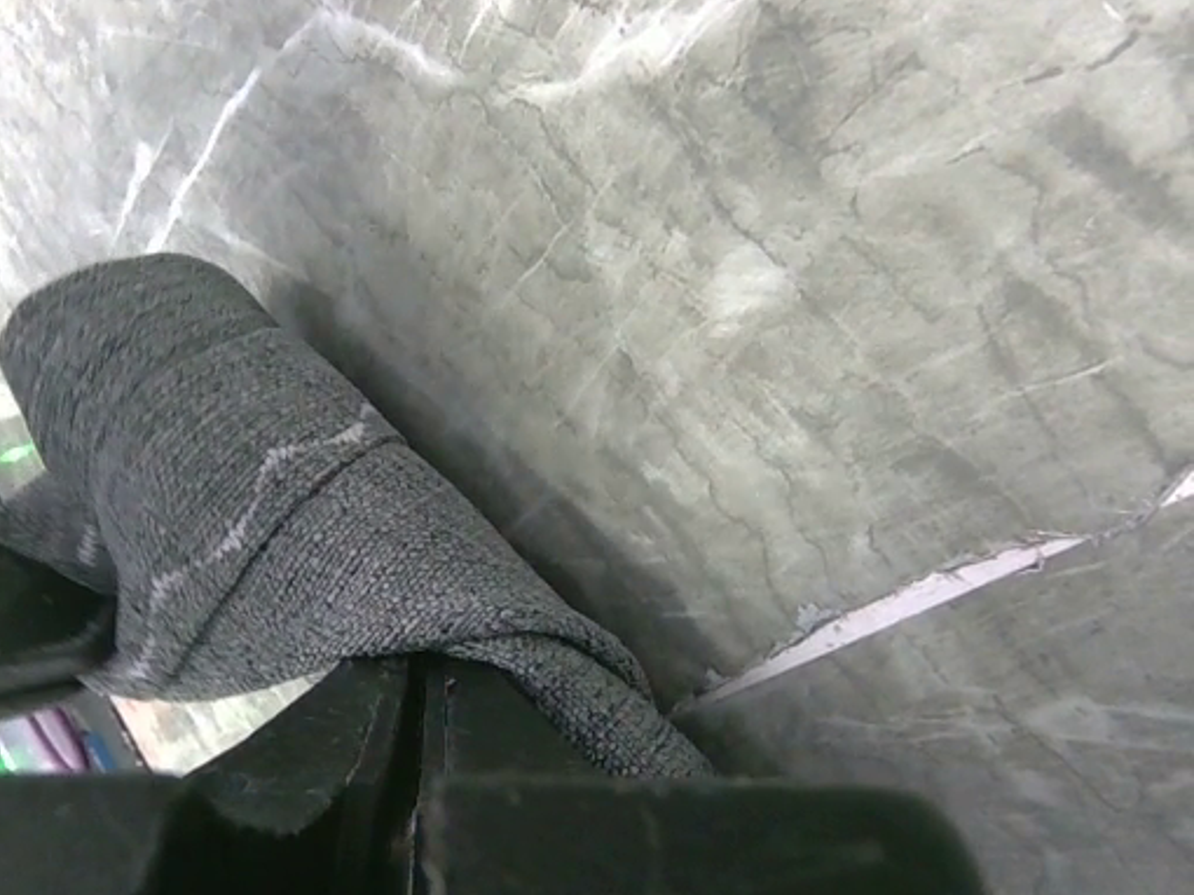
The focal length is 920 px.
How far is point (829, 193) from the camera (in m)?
0.09
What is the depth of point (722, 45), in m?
0.09
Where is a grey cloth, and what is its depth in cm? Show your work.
Pixel: (270, 535)
Opposite edges: (211, 696), (430, 468)
Size in pixels = √((430 - 211)² + (696 - 468)²) = 316 px
Real size ≈ 4.4 cm
Distance from the camera = focal length · real size / size in pixels = 920 · 4.4 / 316 = 12.8 cm
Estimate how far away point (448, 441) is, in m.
0.15
